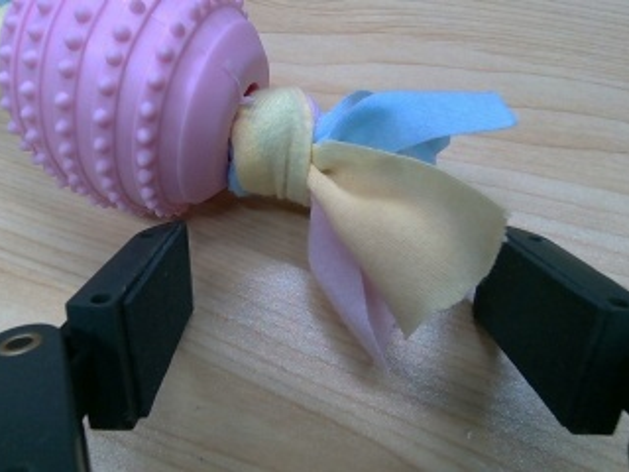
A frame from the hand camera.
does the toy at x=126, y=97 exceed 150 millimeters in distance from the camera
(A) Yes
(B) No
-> B
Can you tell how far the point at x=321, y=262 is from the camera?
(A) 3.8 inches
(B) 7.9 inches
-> A
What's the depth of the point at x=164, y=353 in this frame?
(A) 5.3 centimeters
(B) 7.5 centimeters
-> B
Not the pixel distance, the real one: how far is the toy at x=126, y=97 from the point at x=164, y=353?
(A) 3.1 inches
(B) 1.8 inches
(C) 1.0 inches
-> B
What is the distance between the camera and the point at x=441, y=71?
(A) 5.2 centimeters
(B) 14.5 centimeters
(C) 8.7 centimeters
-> B
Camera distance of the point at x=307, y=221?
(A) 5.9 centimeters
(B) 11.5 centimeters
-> B
